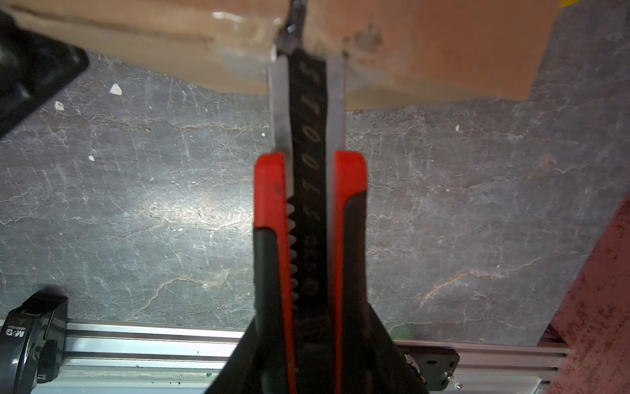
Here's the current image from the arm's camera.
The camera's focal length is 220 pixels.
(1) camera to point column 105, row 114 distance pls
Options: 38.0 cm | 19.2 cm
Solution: 19.2 cm
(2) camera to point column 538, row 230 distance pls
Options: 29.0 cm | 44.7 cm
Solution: 29.0 cm
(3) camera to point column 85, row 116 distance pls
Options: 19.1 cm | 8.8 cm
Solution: 19.1 cm
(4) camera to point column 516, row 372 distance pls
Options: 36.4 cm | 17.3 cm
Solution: 36.4 cm
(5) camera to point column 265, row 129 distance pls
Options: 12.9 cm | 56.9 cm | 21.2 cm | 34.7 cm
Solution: 21.2 cm
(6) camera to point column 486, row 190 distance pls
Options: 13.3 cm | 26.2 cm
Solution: 26.2 cm
